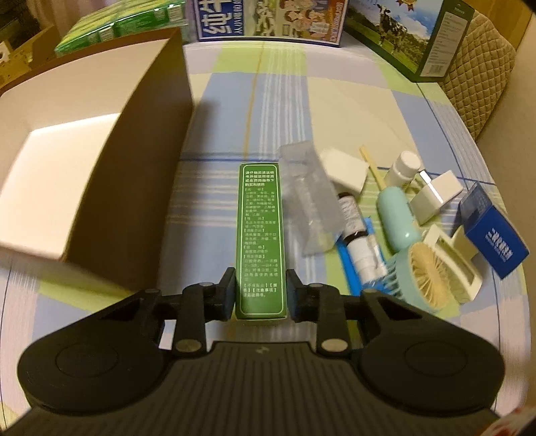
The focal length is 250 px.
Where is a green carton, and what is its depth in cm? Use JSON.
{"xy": [261, 298], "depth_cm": 13.3}
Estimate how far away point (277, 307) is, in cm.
13.1
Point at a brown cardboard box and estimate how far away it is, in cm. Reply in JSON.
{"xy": [92, 138], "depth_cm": 27.5}
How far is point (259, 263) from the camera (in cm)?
14.3
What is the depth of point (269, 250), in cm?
14.7
